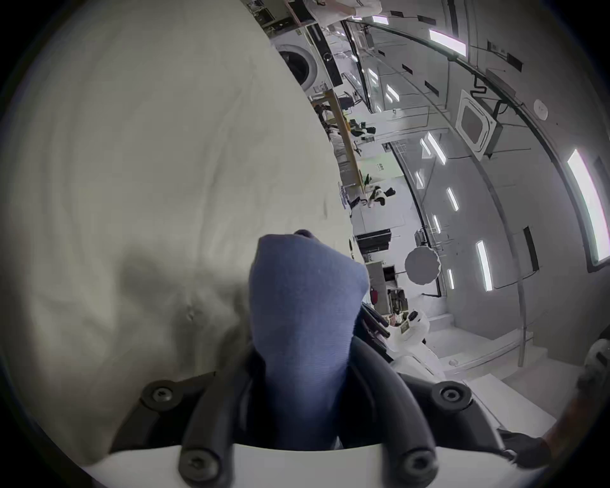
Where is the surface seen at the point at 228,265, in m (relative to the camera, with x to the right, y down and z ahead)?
(-0.071, 0.019, 0.157)

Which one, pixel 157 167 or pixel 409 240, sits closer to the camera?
pixel 157 167

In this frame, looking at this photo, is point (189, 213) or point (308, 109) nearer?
point (189, 213)

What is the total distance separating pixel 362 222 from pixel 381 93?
6.24m

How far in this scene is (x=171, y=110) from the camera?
0.10 meters

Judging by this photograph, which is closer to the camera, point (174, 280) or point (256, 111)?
point (174, 280)

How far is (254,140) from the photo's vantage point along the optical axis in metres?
0.23

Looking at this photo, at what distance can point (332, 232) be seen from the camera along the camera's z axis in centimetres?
59.4

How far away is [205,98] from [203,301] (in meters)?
0.21

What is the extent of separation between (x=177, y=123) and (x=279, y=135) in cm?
25.3

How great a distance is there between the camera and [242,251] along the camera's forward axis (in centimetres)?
18.0

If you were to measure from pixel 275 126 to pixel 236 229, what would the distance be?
26.4 centimetres

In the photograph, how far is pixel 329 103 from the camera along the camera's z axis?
1.30 meters

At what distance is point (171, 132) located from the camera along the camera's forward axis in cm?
10.4

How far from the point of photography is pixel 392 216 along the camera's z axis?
16.883ft

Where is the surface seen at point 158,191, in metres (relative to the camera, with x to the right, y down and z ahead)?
(-0.104, -0.038, 0.097)

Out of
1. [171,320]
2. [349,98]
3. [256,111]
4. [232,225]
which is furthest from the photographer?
[349,98]

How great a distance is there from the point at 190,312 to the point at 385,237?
697.1 centimetres

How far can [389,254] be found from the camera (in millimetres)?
7709

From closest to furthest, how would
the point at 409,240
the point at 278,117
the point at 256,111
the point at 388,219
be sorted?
the point at 256,111
the point at 278,117
the point at 388,219
the point at 409,240

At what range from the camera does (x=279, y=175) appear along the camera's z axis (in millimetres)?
298

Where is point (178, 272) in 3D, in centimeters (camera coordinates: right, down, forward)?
(-9.0, 2.0, 10.7)

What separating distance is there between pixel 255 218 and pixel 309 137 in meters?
0.52
